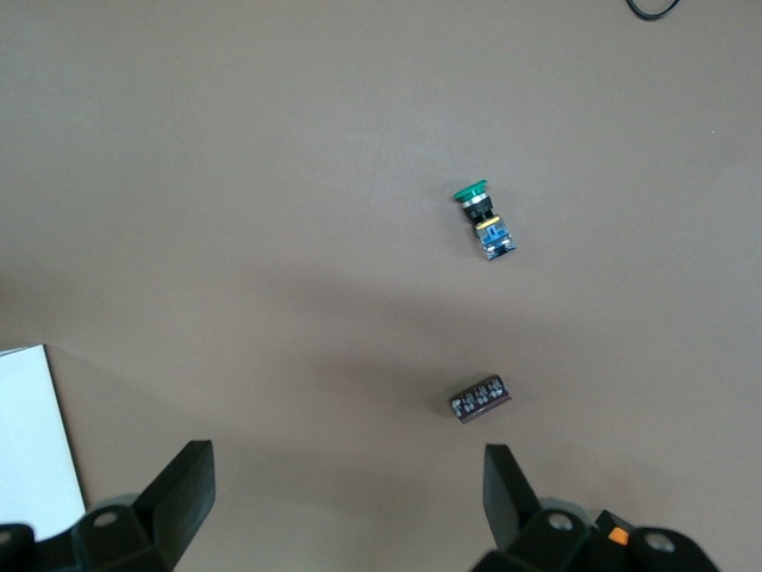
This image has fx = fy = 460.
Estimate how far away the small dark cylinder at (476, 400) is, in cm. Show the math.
True size ≈ 6.3 cm
Edges: (454, 412), (504, 385)
Apparent size = √((504 − 454)² + (412 − 385)²) = 57 px
Distance = focal length × true size ÷ apparent size = 460 × 6.3 ÷ 57 = 50.8 cm
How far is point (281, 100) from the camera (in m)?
0.494
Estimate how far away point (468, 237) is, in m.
0.500
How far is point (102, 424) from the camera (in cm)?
55.9
